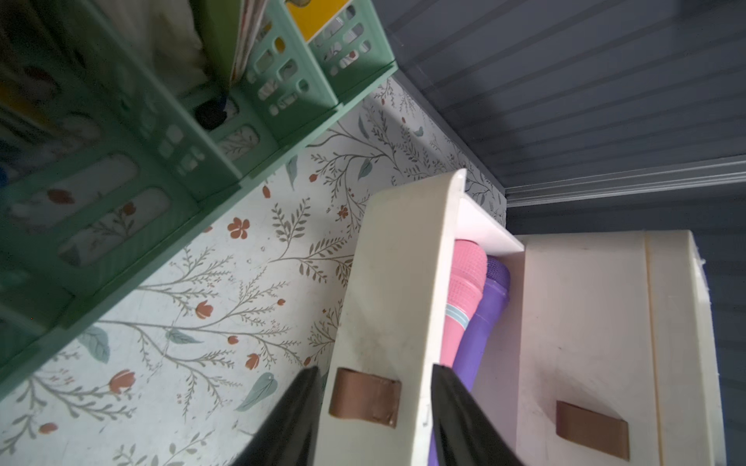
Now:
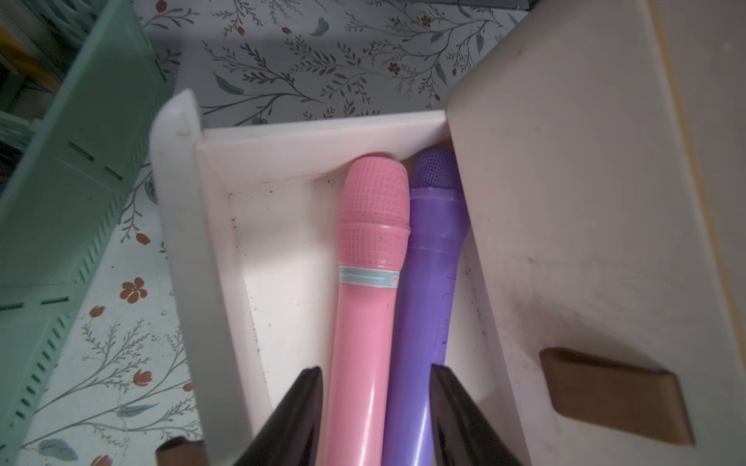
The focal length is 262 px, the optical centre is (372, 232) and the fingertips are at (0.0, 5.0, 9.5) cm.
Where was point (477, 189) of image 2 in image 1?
[534, 298]
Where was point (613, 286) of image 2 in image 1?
[606, 374]
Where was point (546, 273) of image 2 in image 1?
[568, 358]
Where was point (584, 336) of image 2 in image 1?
[582, 397]
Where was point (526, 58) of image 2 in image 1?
[587, 253]
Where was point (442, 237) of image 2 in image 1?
[490, 313]
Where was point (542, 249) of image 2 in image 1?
[570, 344]
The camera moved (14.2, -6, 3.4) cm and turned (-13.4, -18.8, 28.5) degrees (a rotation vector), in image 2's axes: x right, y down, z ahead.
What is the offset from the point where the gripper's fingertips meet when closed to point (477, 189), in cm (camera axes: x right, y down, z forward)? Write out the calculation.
In image 1: (534, 298)
Lens distortion: small
Without the rotation = (534, 298) rotated by (13.4, 18.8, -28.5) degrees = (690, 108)
Parallax in x = 690 − 477 = 213 px
Pixels from centre = 690 − 372 = 318 px
Depth = (focal length × move right − pixels from centre × move ahead) ÷ parallax = (262 × 14.2 − 318 × 3.4) ÷ 213 = (3720.4 − 1081.2) ÷ 213 = 2639.2 ÷ 213 = 12.4 cm
Right of the camera = (x − centre x) × depth ÷ focal length = (477 − 372) × 12.4 ÷ 262 = 5.0 cm
Down from the camera = (y − centre y) × depth ÷ focal length = (189 − 232) × 12.4 ÷ 262 = -2.0 cm
From the fingertips = (right, down, depth) − fingertips = (5.0, -2.0, 12.4) − (0.0, 5.0, 9.5) = (5.0, -7.0, 2.9) cm
Is that point where the fingertips would close? no
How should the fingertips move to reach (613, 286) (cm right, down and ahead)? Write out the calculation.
In image 1: (606, 374)
Lens distortion: small
Without the rotation = (606, 374) rotated by (13.4, 18.8, -28.5) degrees = (863, 148)
Parallax in x = 863 − 613 = 250 px
Pixels from centre = 863 − 372 = 491 px
Depth = (focal length × move right − pixels from centre × move ahead) ÷ parallax = (262 × 14.2 − 491 × 3.4) ÷ 250 = (3720.4 − 1669.4) ÷ 250 = 2051 ÷ 250 = 8.2 cm
Right of the camera = (x − centre x) × depth ÷ focal length = (613 − 372) × 8.2 ÷ 262 = 7.5 cm
Down from the camera = (y − centre y) × depth ÷ focal length = (286 − 232) × 8.2 ÷ 262 = 1.7 cm
From the fingertips = (right, down, depth) − fingertips = (7.5, 1.7, 8.2) − (0.0, 5.0, 9.5) = (7.5, -3.3, -1.3) cm
Is that point where the fingertips would close? no
